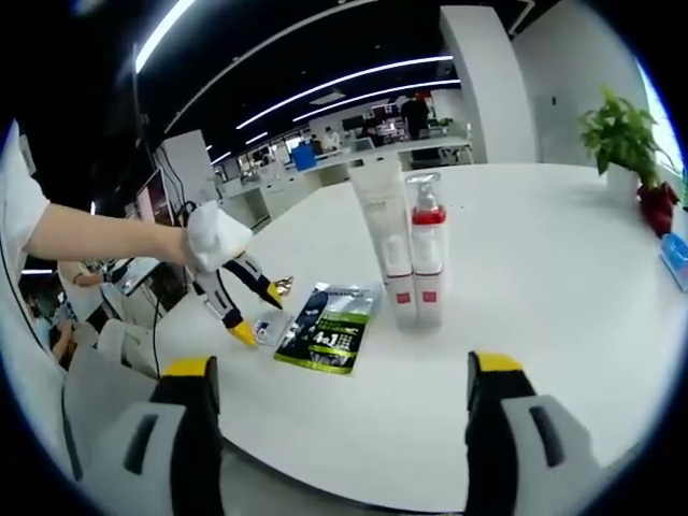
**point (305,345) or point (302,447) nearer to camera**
Point (302,447).

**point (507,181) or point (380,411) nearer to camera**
Point (380,411).

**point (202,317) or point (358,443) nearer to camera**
Point (358,443).

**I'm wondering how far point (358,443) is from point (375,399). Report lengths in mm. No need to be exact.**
50 mm.

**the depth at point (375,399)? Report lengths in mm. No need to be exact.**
189 mm.

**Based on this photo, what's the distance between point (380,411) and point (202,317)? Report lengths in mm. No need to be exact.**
412 mm.

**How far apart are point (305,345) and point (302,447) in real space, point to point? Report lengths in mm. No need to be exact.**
140 mm.

